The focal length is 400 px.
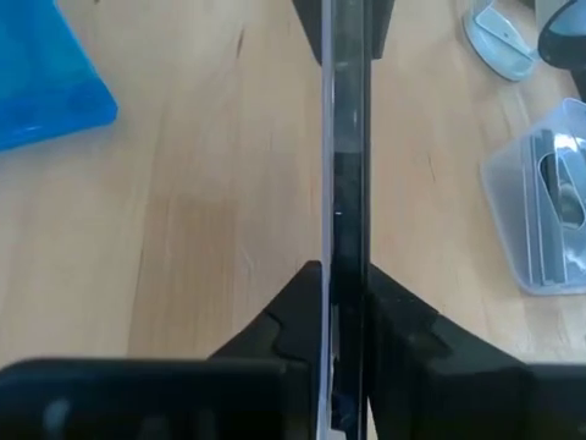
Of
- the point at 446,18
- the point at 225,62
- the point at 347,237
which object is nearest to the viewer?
the point at 347,237

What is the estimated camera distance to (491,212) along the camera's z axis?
12.87 inches

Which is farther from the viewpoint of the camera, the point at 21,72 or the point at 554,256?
the point at 554,256

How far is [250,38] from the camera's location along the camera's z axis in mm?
270

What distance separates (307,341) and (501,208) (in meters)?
0.31

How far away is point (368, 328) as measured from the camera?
0.08 m

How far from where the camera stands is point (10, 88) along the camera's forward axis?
17.2 cm

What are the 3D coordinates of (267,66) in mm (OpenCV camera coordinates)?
(-17, -104, 268)

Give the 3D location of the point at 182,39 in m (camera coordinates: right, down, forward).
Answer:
(-0.068, -0.111, 0.242)

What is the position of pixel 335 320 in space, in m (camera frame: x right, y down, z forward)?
(0.009, 0.020, 0.080)

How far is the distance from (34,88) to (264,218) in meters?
0.12

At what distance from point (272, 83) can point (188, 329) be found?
16.8cm

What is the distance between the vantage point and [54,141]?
0.601 feet

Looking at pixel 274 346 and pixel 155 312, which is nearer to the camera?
pixel 274 346

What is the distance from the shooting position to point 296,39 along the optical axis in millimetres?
292

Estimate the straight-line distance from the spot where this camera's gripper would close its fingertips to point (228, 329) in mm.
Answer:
96

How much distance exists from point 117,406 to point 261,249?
7.02 inches

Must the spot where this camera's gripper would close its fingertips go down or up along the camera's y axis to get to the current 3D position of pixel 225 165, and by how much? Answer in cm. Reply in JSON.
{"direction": "up", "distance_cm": 4.9}

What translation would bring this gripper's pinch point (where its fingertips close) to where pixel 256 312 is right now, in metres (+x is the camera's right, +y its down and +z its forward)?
(-0.030, 0.028, 0.089)

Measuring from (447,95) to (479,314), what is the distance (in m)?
0.20

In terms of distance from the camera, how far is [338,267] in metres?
0.08

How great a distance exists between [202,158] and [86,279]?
8.6 centimetres

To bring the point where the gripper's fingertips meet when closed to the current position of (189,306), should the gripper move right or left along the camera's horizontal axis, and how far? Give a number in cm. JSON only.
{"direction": "left", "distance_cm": 6.0}

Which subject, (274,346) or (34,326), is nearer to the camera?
(274,346)

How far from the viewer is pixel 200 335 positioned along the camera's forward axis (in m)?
0.18

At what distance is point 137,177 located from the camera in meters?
0.20

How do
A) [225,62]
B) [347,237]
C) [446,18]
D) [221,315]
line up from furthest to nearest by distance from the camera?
[446,18]
[225,62]
[221,315]
[347,237]
